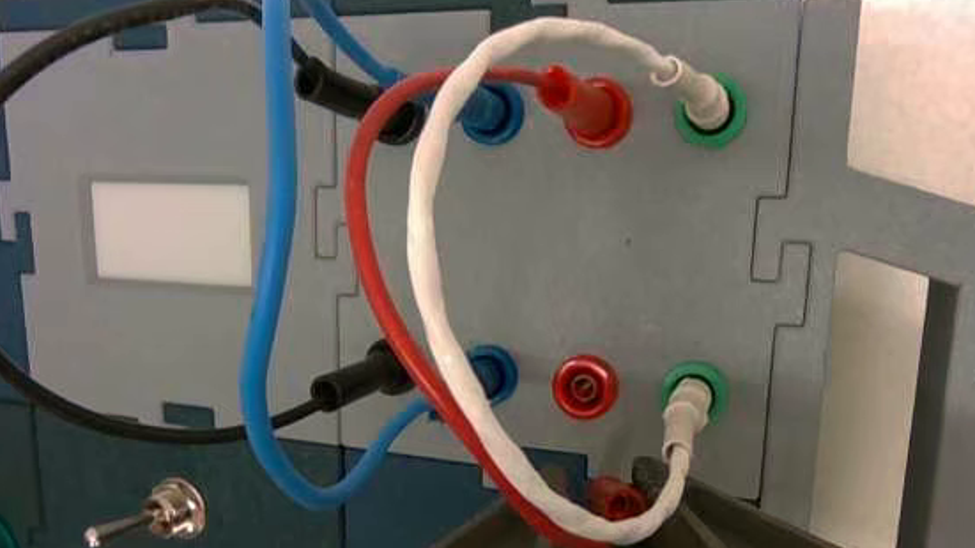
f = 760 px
(1) Teleop here, how wide is the empty red socket at (586, 384) so I can set the jaws?
Solution: Looks like 1.4 cm.
(2) Depth to the grey panel at (521, 269), please.
Solution: 16.3 cm.
(3) Measure the straight-line distance from the green-ringed socket at (715, 386) to the empty red socket at (586, 384).
Solution: 2.7 cm or so.
